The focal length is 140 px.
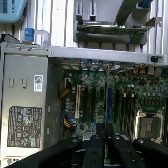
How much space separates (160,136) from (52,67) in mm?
339

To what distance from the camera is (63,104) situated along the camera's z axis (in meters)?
0.36

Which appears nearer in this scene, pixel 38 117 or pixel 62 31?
pixel 38 117

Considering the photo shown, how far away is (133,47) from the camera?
38.4 centimetres

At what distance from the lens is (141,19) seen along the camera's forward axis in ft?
1.24

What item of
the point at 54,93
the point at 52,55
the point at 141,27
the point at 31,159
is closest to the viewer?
the point at 31,159

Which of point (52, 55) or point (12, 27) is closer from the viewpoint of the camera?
point (52, 55)

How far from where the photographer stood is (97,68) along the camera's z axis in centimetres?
29.6

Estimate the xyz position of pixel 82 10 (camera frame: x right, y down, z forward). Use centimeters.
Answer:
(-0.3, -20.0, 37.6)

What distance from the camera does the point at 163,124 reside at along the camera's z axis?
0.36 meters

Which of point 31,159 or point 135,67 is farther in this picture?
point 135,67

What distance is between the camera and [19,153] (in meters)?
0.22

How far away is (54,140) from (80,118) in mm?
88

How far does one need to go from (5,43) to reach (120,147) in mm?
218

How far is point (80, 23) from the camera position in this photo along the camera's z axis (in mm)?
312

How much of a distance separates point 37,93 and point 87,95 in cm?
16.0

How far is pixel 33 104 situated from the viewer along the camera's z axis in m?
0.22

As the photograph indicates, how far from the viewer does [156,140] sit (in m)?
0.36

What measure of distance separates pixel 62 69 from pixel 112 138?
0.838ft

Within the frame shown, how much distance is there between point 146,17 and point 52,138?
0.40 m

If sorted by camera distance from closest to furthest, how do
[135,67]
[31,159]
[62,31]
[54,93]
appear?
[31,159]
[54,93]
[135,67]
[62,31]

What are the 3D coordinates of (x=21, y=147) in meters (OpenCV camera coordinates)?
(-0.098, 0.099, 0.219)

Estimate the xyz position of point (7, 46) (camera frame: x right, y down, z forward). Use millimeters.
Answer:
(-116, -57, 218)
